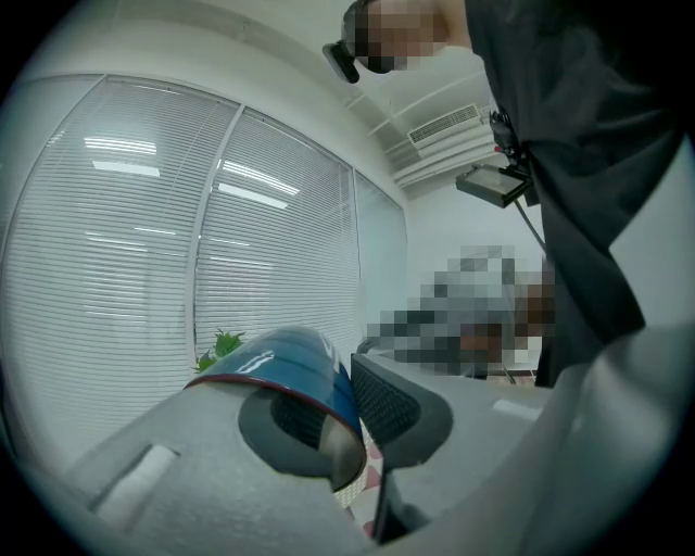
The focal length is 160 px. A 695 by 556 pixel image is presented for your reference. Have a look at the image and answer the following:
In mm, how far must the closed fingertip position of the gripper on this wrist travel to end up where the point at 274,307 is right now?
767

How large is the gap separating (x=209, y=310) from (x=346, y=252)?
2.983 feet

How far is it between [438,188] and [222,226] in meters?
2.548

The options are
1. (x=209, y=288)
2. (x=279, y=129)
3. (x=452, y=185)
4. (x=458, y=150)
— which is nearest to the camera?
(x=209, y=288)

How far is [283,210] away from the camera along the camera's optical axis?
871 mm

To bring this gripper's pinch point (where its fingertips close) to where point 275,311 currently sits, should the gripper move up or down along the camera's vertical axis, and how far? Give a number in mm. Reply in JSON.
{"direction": "down", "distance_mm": 118}

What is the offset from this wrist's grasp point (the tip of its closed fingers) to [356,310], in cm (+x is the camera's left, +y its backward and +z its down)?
(-4.7, -107.2, 19.0)

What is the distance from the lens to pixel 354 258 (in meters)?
1.241

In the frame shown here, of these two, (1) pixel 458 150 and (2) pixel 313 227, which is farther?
(1) pixel 458 150

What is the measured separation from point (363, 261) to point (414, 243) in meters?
1.202

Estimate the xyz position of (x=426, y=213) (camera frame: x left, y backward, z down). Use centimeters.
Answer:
(-108.6, -211.0, -89.7)

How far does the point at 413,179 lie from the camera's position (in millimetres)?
1937

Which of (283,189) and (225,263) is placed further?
(283,189)

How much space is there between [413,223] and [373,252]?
1.197 metres

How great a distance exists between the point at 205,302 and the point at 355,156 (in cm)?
177.6

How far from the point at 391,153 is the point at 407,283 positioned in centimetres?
194.3

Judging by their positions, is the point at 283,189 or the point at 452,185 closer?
the point at 283,189

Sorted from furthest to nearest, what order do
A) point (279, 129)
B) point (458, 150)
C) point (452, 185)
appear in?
point (452, 185)
point (458, 150)
point (279, 129)

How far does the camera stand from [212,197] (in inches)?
23.40

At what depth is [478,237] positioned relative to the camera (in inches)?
64.86

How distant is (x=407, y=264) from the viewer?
75.93 inches

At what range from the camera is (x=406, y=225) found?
209.6 centimetres

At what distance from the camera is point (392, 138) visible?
1961 mm

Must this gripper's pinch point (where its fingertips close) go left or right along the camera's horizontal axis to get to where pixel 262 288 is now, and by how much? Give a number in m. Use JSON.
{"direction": "left", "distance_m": 0.429}

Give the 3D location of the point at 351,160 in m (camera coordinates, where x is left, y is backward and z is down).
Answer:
(-0.021, -1.422, -1.153)

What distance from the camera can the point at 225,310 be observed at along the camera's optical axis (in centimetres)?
60.7

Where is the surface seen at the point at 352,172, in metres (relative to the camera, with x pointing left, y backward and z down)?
(-0.030, -1.385, -0.982)
